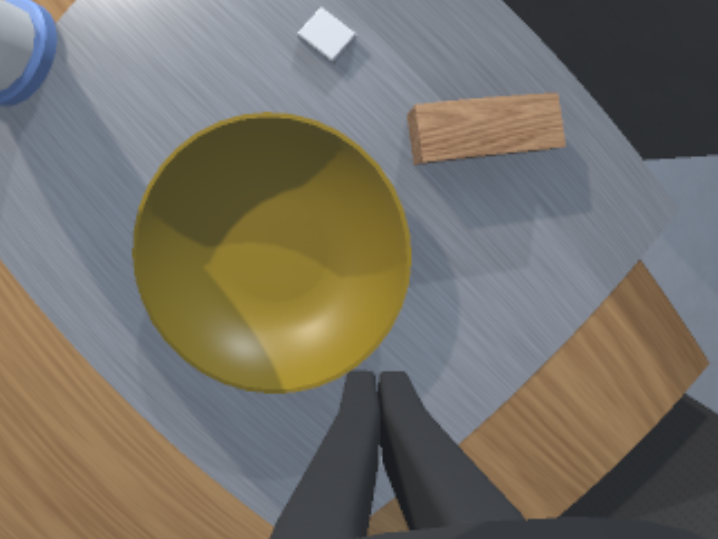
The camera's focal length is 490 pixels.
What's the z-distance of the block located at (484,128) from the camera, in inches?
~11 inches
Can you tell how far the bowl located at (271,253) is from the camera, in inches?
~13 inches
What's the depth of the spot at pixel (401,133) in this frame, in inches?
~13 inches
Work out how far the bowl located at (271,253) is from the spot at pixel (470,137). (Unit: inches)
~6 inches
How far is the spot at pixel (88,450) from where the picture was taken, in inches?
~14 inches
